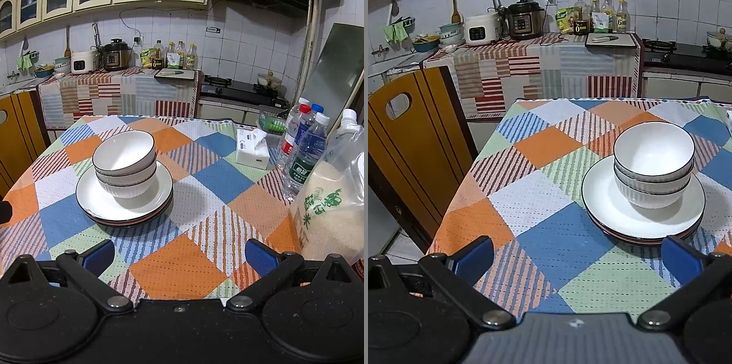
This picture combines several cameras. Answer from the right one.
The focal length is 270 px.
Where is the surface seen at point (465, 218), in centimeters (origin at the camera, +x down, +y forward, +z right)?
(6.6, 47.3, -15.4)

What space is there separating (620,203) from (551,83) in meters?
1.228

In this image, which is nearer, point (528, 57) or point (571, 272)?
point (571, 272)

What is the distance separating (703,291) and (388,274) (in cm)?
10.1

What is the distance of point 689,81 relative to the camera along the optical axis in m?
1.335

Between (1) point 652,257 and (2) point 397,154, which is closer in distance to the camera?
(1) point 652,257

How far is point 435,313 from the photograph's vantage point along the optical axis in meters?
0.060

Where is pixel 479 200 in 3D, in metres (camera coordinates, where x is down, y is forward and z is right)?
(0.035, 0.510, -0.135)

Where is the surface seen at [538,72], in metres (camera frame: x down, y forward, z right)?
(-0.622, 1.463, -0.074)

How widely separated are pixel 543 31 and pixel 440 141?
1.332m

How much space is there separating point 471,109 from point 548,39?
2.165ft

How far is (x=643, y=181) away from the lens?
1.122ft

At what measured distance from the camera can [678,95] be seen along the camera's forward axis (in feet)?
4.620

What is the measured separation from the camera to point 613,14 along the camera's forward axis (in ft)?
4.902

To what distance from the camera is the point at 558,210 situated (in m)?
0.471

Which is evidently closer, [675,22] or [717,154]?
[717,154]

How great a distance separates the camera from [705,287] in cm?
6.8

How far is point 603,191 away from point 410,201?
472 millimetres

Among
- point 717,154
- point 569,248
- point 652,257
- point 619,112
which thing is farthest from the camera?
point 619,112

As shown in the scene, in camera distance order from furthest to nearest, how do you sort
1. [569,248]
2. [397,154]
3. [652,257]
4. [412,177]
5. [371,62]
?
1. [371,62]
2. [412,177]
3. [397,154]
4. [569,248]
5. [652,257]

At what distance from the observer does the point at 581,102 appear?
31.13 inches

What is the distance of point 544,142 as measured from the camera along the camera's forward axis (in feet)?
2.087

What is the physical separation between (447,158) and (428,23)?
162.0 cm
